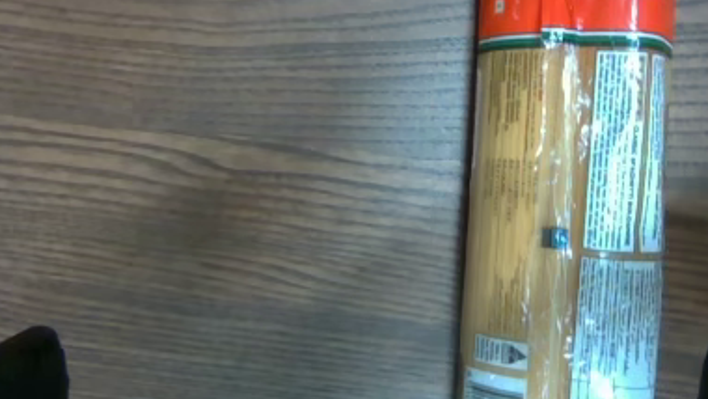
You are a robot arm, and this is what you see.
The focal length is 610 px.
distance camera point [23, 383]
I'd say 3.4 inches.
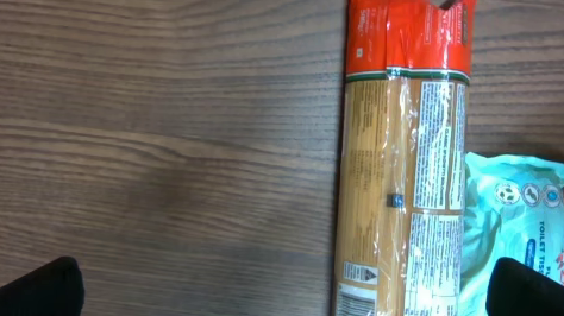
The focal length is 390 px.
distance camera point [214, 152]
I'd say 10.8 inches.
